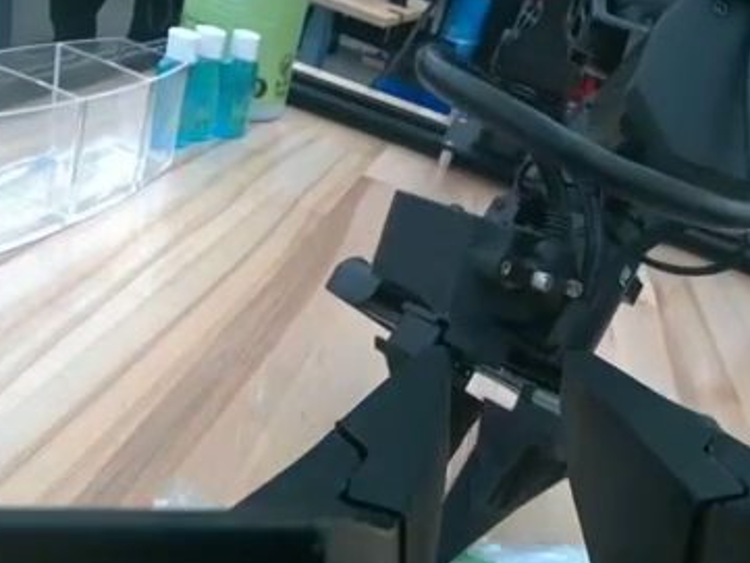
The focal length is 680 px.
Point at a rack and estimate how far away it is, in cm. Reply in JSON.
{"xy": [32, 142], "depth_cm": 34.9}
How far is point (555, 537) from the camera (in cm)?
30.3
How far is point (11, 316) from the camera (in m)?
0.314
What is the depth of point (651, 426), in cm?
7.6
